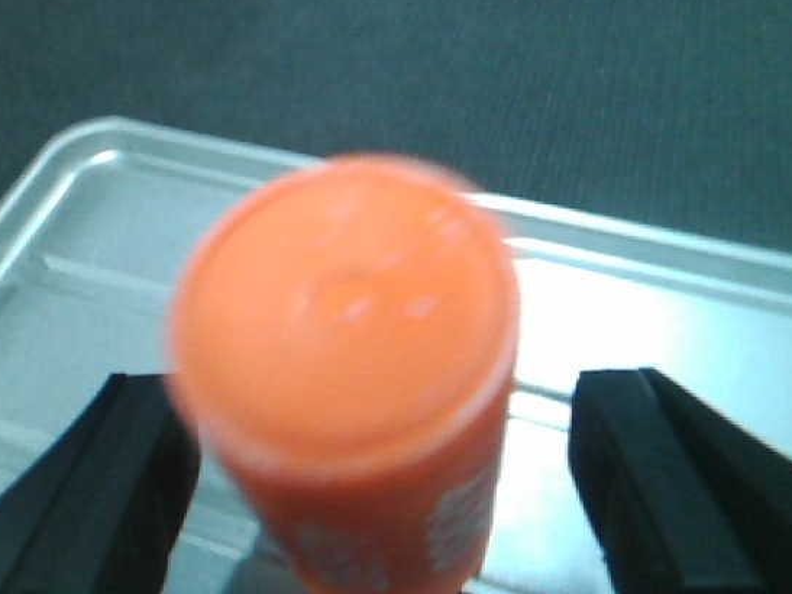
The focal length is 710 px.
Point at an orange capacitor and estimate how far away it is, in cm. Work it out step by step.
Pixel: (345, 319)
Edges: (175, 375), (511, 375)
Apparent size = 511 − 175 = 336 px
Actual size ≈ 4.0 cm
Depth = focal length × actual size / apparent size = 710 × 4.0 / 336 = 8.5 cm
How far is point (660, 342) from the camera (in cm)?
17.2
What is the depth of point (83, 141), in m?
0.211
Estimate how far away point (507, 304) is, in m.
0.091
